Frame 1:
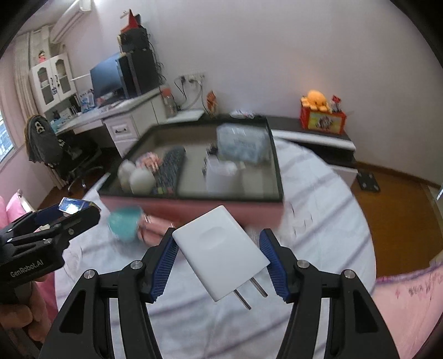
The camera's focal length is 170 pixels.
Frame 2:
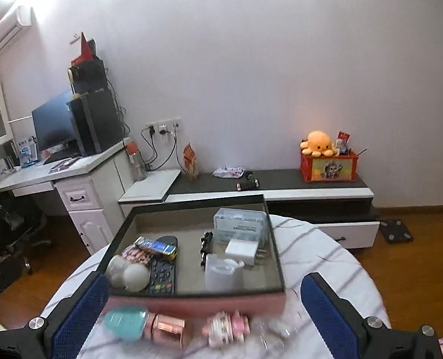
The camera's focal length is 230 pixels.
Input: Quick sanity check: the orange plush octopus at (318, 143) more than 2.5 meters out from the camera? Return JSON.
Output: {"estimate": false}
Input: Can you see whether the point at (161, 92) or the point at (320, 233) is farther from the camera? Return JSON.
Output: {"estimate": "point at (161, 92)"}
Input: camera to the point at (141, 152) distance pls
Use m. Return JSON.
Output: {"estimate_m": 1.561}
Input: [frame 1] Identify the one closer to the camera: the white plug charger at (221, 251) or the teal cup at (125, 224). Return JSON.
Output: {"estimate": "white plug charger"}
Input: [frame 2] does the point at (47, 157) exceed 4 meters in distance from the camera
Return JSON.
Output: {"estimate": false}
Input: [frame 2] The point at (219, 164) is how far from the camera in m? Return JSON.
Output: {"estimate_m": 1.537}
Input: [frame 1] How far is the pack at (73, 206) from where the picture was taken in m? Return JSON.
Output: {"estimate_m": 0.134}
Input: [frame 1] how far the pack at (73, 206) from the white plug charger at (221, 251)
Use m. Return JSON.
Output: {"estimate_m": 0.164}
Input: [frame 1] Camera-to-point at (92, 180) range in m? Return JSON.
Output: {"estimate_m": 1.624}
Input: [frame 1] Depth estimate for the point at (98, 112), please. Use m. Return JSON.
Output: {"estimate_m": 1.088}
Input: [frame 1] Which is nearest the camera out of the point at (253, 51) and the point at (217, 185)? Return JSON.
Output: {"estimate": "point at (217, 185)"}
